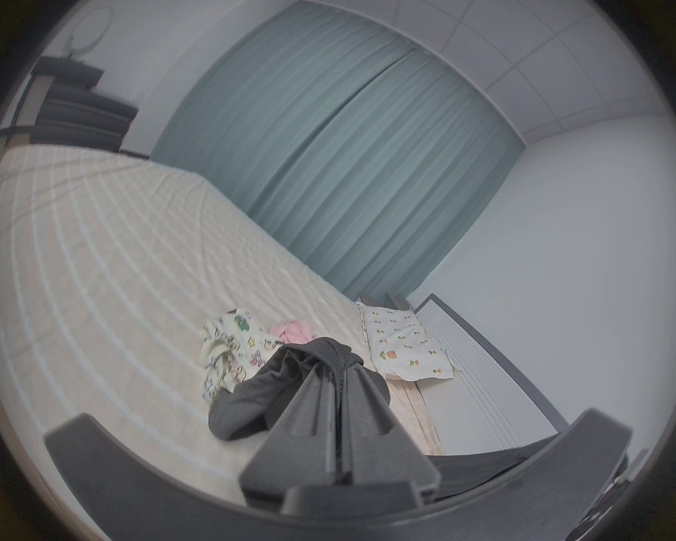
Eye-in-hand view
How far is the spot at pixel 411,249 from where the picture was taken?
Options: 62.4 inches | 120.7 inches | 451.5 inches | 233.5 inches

62.4 inches

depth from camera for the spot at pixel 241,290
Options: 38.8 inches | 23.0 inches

23.0 inches

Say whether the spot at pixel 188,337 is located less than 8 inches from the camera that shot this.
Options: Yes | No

No

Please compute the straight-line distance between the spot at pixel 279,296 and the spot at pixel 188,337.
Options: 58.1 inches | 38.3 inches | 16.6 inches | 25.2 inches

16.6 inches

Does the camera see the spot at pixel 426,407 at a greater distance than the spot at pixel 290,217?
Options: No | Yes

No

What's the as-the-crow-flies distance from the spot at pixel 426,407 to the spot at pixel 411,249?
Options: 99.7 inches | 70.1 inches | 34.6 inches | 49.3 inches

49.3 inches

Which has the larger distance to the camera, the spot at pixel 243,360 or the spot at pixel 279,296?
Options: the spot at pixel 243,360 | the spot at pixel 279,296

the spot at pixel 279,296

